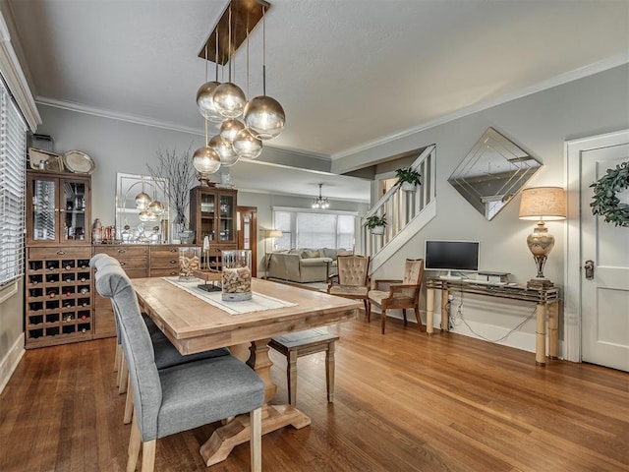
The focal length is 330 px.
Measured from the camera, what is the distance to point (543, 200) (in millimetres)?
3043

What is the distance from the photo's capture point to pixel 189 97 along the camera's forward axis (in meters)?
3.64

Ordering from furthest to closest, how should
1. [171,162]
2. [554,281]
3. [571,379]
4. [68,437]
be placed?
[171,162]
[554,281]
[571,379]
[68,437]

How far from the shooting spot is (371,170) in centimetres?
632

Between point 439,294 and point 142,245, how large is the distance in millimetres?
3759

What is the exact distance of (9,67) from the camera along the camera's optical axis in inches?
90.5

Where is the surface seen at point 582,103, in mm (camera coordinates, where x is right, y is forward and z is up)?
(2520, 3086, 1244)

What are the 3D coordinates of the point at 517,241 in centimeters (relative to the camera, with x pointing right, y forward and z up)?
(219, 354, -6)

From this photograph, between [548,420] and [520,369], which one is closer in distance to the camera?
[548,420]

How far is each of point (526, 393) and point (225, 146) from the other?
298cm

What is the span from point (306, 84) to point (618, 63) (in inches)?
109

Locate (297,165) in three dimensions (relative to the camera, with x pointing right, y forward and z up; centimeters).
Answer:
(-30, 573, 123)

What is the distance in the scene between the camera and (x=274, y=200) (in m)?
10.1

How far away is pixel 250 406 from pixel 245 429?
0.42 m

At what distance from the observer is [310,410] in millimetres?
2188

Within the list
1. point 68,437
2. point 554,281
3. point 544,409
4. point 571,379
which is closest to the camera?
point 68,437

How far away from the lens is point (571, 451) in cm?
178

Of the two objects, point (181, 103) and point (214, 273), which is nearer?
point (214, 273)

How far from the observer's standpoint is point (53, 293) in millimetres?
3445

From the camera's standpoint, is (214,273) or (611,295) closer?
(214,273)

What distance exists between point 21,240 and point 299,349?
303 centimetres

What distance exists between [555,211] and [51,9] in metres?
4.30

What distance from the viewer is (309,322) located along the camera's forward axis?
1.66 m
